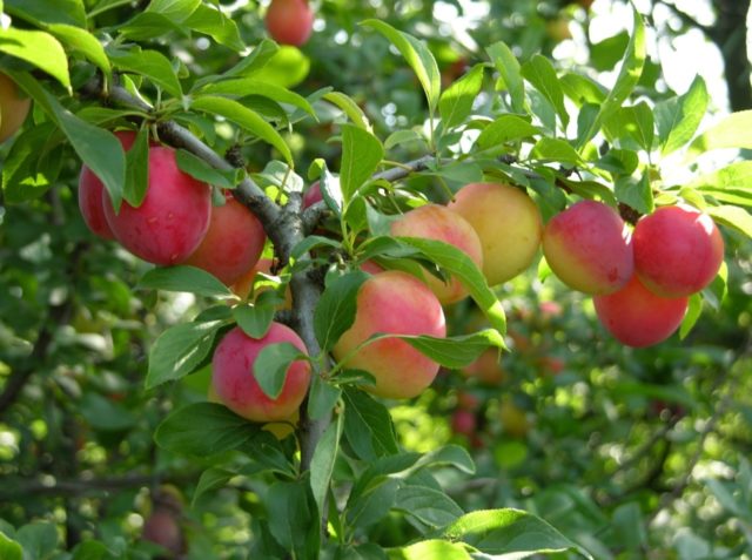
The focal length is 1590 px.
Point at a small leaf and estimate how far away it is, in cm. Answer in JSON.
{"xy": [455, 346], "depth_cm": 51.9}
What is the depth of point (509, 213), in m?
0.589
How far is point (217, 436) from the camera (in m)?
0.539
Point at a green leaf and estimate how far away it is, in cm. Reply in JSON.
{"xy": [82, 137], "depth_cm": 47.7}
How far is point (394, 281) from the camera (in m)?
0.536
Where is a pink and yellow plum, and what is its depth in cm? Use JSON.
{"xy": [393, 318], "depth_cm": 52.5}
